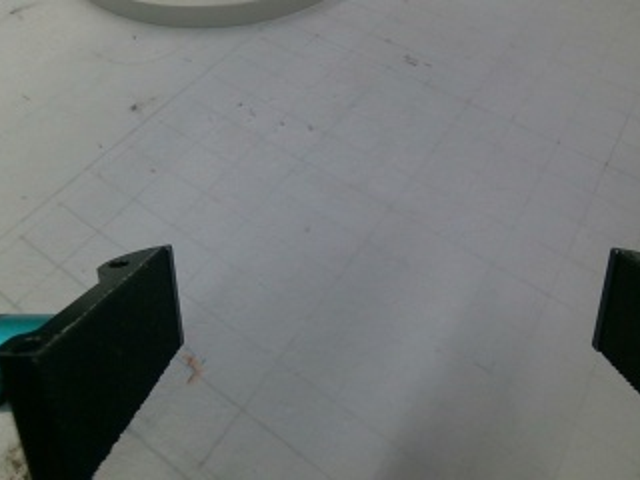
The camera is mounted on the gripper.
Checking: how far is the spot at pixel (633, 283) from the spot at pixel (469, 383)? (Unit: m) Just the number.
0.078
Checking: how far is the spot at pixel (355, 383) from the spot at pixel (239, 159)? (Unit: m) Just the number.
0.113
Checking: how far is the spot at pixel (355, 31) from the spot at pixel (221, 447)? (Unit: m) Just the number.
0.224
